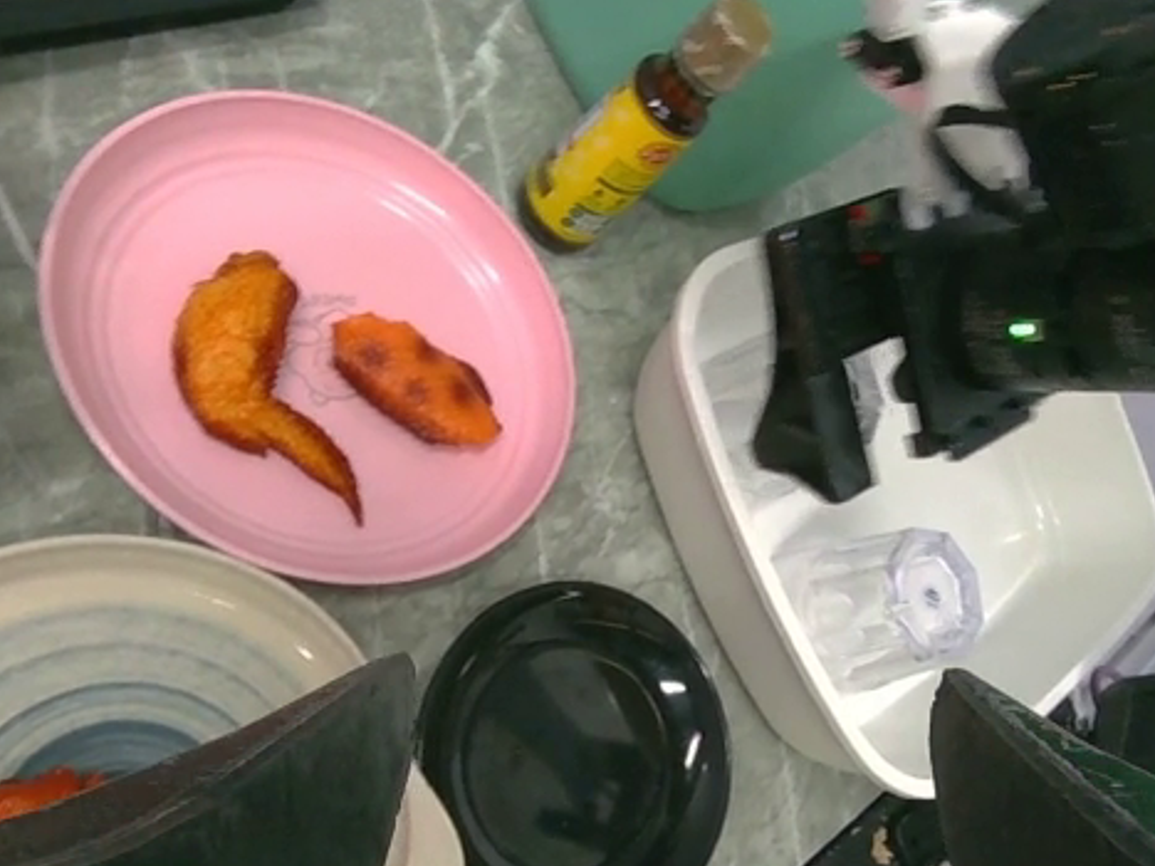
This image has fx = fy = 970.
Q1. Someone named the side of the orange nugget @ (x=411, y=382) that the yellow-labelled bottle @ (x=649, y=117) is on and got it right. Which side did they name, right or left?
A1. right

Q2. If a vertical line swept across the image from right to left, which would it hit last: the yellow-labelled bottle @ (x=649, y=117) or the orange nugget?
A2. the orange nugget

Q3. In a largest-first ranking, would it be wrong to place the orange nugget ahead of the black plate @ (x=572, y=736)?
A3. yes

